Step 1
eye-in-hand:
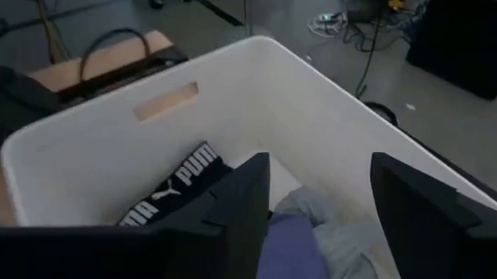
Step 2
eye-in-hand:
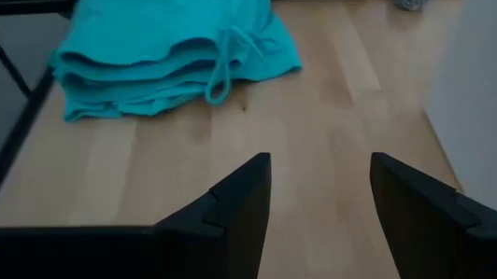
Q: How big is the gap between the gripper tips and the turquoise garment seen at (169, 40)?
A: 29.5 centimetres.
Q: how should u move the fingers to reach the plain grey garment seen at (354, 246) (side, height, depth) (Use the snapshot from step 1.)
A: Right by 5.6 centimetres / down by 19.4 centimetres / forward by 15.9 centimetres.
